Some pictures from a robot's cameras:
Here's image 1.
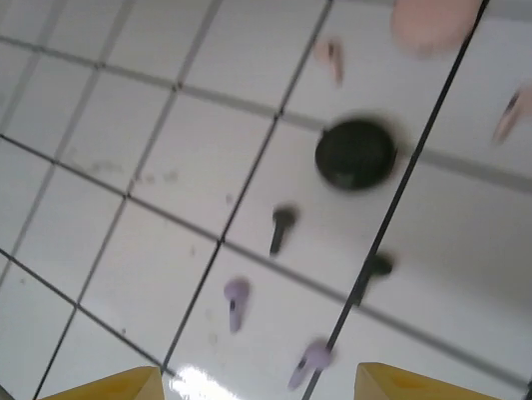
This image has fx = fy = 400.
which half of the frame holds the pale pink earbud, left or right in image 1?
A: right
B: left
A
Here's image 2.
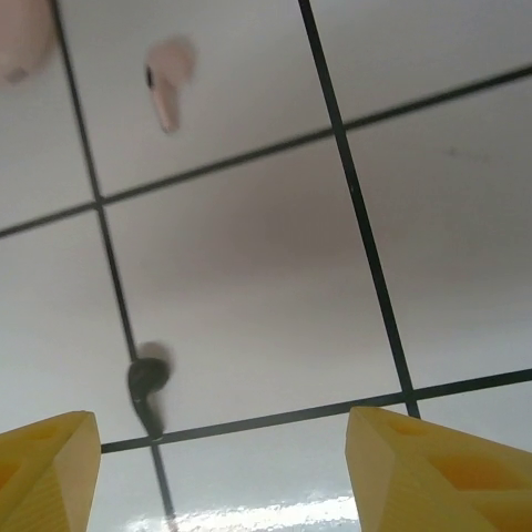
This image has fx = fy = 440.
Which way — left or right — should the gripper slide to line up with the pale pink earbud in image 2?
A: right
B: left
B
